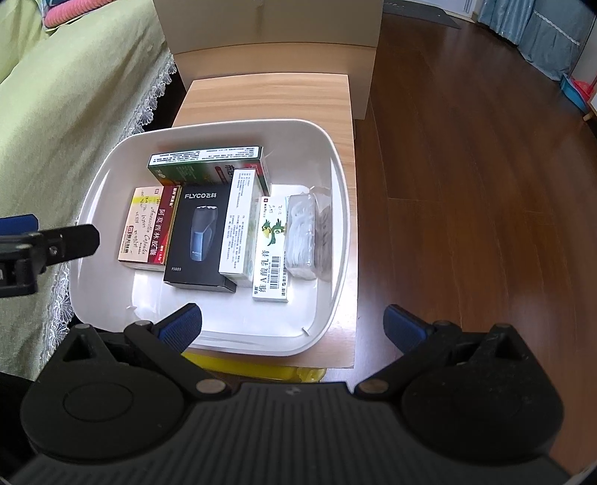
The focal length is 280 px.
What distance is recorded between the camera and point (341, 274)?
0.215 metres

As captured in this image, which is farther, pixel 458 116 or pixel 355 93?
pixel 458 116

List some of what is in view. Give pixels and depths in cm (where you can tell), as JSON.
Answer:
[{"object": "small wooden table", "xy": [269, 97], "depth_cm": 44.0}, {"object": "green box", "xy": [205, 166], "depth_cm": 29.7}, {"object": "black FLYCO box", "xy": [199, 238], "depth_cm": 30.3}, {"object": "white plastic bin", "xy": [337, 179], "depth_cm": 25.3}, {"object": "clear packet", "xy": [304, 234]}, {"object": "pale wooden cabinet", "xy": [269, 29], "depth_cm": 37.6}]

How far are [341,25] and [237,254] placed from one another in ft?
1.332

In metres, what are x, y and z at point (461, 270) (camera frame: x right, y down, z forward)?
(0.362, 0.065, 0.517)

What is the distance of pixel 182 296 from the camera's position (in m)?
0.319

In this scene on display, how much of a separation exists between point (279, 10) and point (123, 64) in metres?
0.347

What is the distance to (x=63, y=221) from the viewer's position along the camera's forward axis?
34.7 centimetres

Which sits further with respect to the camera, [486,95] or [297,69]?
[486,95]

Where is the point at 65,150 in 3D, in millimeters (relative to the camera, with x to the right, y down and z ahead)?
(-382, -150, 332)

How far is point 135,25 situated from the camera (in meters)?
0.414

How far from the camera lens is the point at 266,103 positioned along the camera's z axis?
0.434 meters

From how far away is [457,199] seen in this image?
58.5 cm

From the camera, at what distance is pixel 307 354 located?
11.61 inches

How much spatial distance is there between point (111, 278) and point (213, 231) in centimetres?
14.8

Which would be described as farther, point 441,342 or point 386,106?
point 386,106

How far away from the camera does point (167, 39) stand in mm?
383

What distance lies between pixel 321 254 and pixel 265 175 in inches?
4.48
